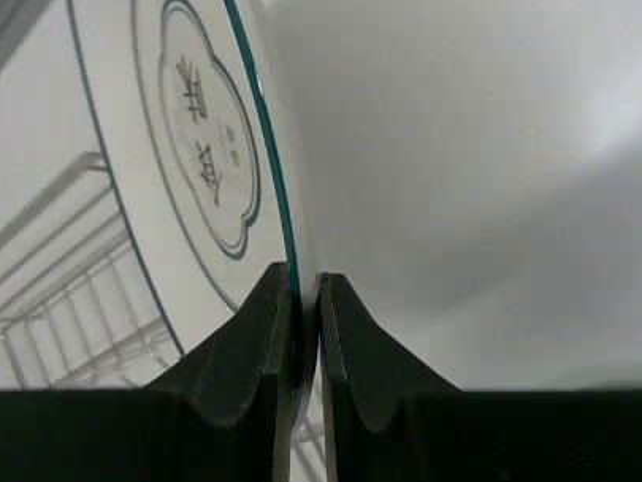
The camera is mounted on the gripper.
How far is point x=130, y=259 located from point x=387, y=86?
A: 16.6 inches B: 52.6 inches C: 9.3 inches D: 29.6 inches
Answer: C
Can you tell if point x=636, y=127 is closer to the camera than point x=387, y=86?
A: No B: Yes
Answer: B
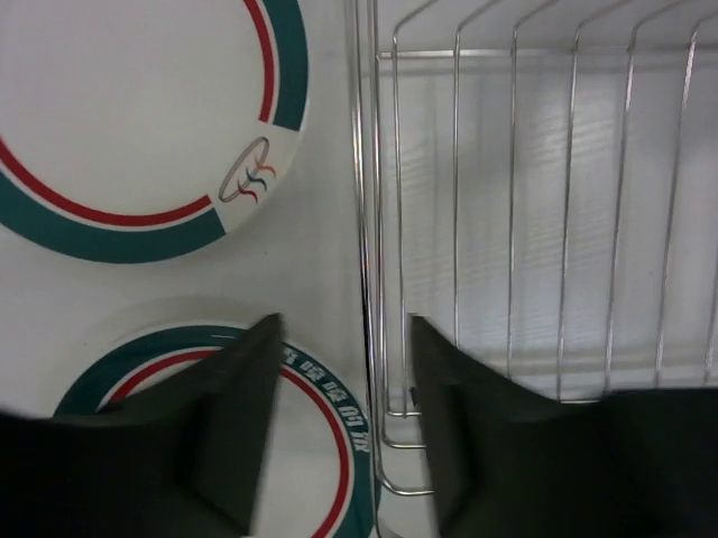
How far is point x=20, y=287 located from point x=674, y=327?
A: 15.5 inches B: 22.7 inches C: 10.6 inches D: 7.2 inches
Answer: A
